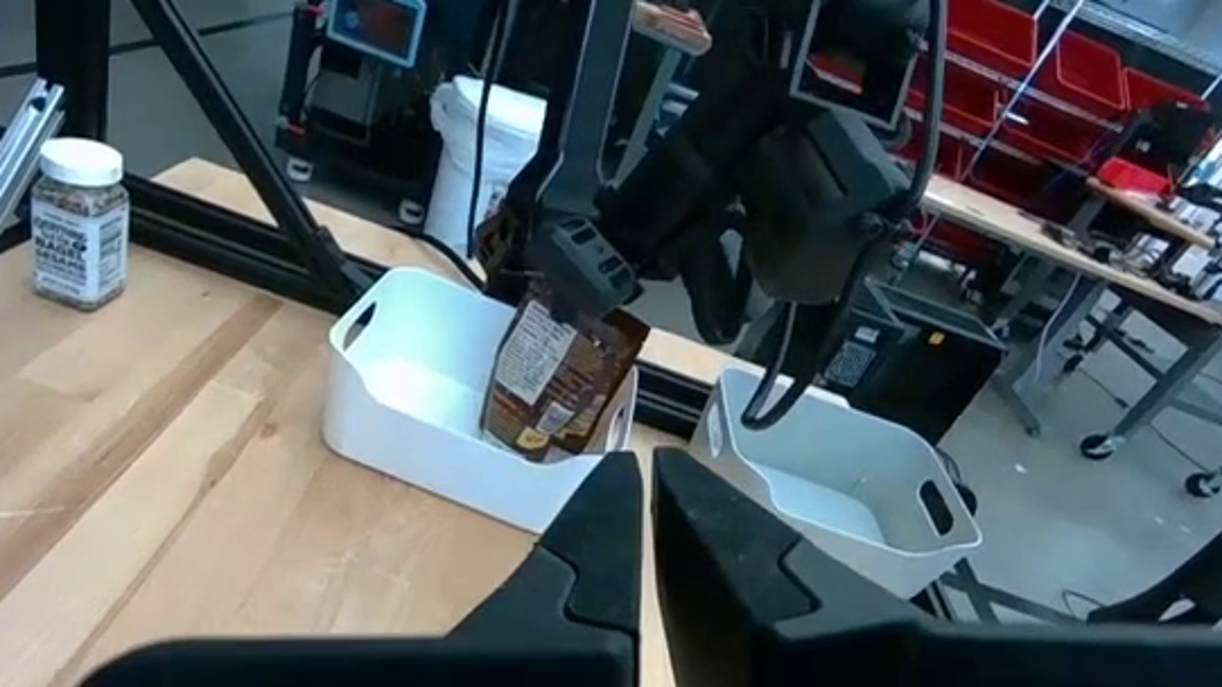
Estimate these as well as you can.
### Working up from the photo's lower edge, would the brown packet at pixel (x=556, y=367) be met sooner than the jar?
Yes

### For a loop over y counting down from height-1 in top-left-origin pixel coordinates, which is reached first, the jar or the brown packet at pixel (x=556, y=367)?
The brown packet

### Which side edge of the image, right or left, would the jar reach if pushed sideways along the longest route out?
Right

### If the two vertical halves of the frame changed places, would the jar be found to the right of the centre line?
Yes

### If you stood in front of the camera, facing it, which way, right or left, would you turn your head to look straight at the white tray at pixel (x=416, y=333)?
Right

